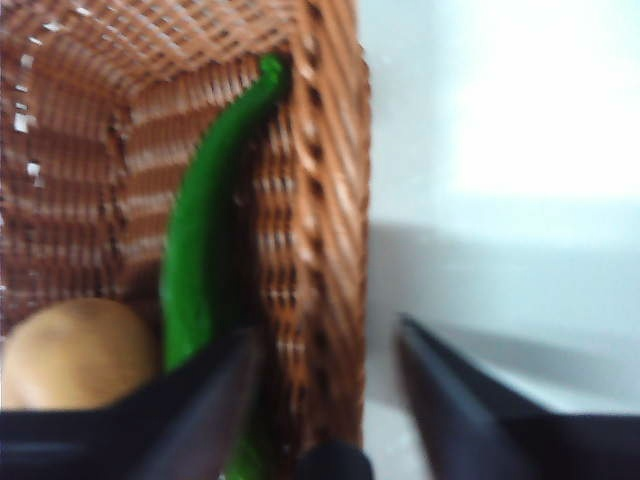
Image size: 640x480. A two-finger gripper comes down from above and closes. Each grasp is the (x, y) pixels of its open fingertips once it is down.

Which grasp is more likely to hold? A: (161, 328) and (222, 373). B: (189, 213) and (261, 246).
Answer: B

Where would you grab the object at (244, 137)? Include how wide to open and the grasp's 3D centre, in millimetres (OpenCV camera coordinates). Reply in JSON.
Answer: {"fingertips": [[208, 364], [260, 303]], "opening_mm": 38, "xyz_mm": [-37, 38, 178]}

